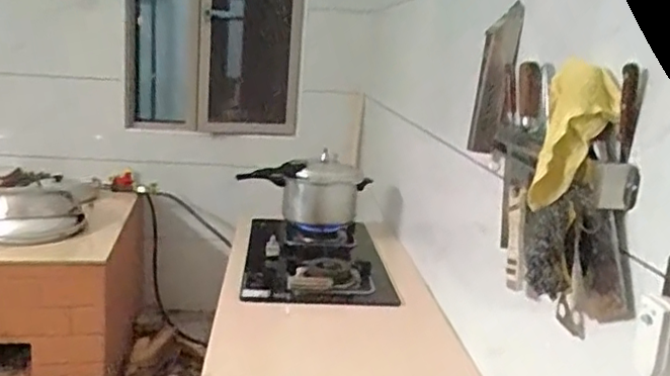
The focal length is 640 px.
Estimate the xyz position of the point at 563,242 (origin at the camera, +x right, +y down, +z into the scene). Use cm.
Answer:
(29.6, 7.0, 82.4)

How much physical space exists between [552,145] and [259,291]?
37.44 inches

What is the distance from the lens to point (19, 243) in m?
2.334

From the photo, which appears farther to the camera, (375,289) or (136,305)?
(136,305)

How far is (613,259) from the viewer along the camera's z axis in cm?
77.7

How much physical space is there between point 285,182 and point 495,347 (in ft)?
2.761

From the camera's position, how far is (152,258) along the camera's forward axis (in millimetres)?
2744

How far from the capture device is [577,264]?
83.1 cm

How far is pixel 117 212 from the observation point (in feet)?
8.412

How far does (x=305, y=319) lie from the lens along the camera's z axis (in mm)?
1528

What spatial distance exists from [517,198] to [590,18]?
1175 mm

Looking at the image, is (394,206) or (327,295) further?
(394,206)

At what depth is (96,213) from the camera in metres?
2.486

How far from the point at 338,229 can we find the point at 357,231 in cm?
6.8

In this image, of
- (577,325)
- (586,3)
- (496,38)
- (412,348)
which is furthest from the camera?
(586,3)

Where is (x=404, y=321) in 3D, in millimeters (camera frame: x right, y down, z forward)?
(162, 314, 1489)

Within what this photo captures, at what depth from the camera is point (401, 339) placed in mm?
1445

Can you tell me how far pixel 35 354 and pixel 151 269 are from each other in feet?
2.121

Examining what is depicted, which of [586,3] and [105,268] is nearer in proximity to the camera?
[586,3]

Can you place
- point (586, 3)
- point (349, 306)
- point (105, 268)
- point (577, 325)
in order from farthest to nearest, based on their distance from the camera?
1. point (105, 268)
2. point (586, 3)
3. point (349, 306)
4. point (577, 325)

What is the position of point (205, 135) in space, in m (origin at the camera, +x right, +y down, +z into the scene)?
(-0.582, -0.235, 2.867)

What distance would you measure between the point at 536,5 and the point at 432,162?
0.570 meters

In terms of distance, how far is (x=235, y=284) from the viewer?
5.338 ft
